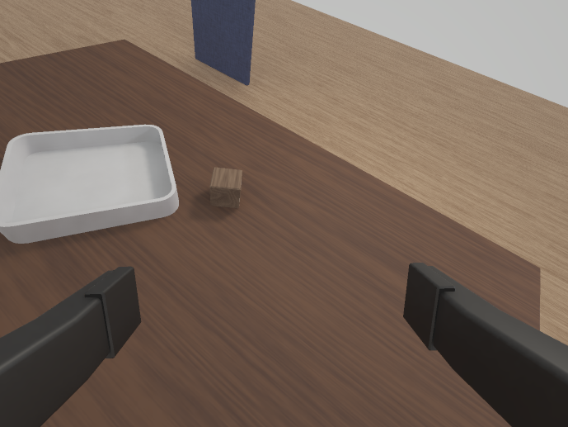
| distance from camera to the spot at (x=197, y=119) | 517 mm |
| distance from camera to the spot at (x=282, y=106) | 2207 mm |
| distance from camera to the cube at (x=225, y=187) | 361 mm |
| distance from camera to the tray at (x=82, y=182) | 373 mm |
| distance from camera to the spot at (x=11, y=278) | 281 mm |
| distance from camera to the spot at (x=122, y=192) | 373 mm |
